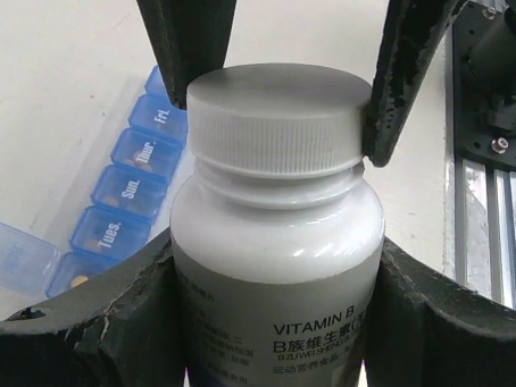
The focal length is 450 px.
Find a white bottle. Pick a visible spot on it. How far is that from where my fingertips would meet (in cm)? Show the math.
Where the fingertips would meet: pixel (276, 232), depth: about 14.9 cm
White bottle: pixel (277, 225), depth: about 8.7 cm
Forward = object depth - fingertip depth = 8.7 - 14.9 = -6.2 cm
Right of the fingertips: about 0.0 cm
Down from the fingertips: about -0.9 cm
Straight-line distance = sqrt(forward^2 + right^2 + down^2) = sqrt((-6.2)^2 + 0.0^2 + (-0.9)^2) = 6.3 cm
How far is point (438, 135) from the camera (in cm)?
37.6
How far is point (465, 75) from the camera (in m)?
0.406
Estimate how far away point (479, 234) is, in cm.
34.1
